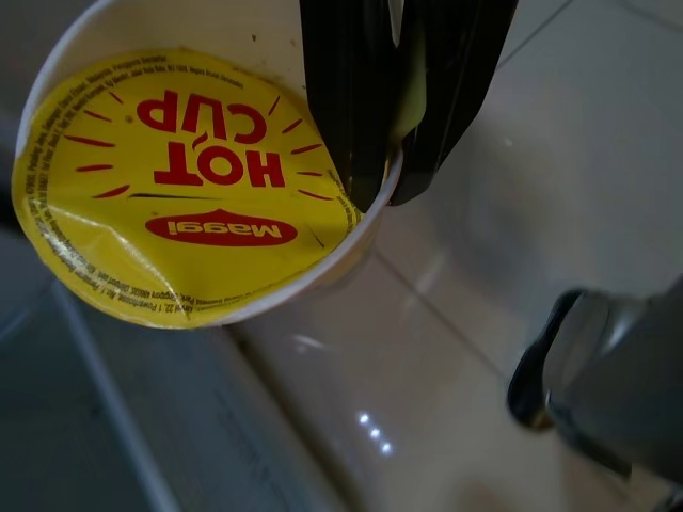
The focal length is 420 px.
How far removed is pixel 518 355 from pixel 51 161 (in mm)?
618

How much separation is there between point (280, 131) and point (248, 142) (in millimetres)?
11

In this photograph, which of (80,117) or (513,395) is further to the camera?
(513,395)

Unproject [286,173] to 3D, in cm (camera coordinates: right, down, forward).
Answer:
(-1.6, -2.6, 12.5)

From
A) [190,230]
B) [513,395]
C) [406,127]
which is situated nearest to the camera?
[406,127]

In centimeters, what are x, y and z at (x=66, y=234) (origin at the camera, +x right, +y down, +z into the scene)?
(-6.0, -0.6, 9.2)

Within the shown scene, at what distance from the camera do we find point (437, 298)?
66.1 cm

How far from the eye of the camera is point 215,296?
3.62 inches

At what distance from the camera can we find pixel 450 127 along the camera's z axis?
7.4cm

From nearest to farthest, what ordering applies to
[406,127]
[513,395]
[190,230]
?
1. [406,127]
2. [190,230]
3. [513,395]

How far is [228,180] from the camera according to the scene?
0.115 m

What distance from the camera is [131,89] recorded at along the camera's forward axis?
11.1cm

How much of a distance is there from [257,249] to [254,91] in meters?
0.056

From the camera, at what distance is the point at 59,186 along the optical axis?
0.317ft

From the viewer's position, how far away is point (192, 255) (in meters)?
0.097

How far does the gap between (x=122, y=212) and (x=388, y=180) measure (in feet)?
0.201

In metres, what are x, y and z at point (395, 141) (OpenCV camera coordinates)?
(0.010, -0.022, 0.077)

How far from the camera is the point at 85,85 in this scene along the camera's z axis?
10.5cm

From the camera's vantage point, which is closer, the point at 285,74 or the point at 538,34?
the point at 285,74

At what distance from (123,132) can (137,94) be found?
0.012m

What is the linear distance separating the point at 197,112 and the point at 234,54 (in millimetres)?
22

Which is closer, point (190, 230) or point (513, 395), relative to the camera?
point (190, 230)

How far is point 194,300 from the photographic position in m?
0.089
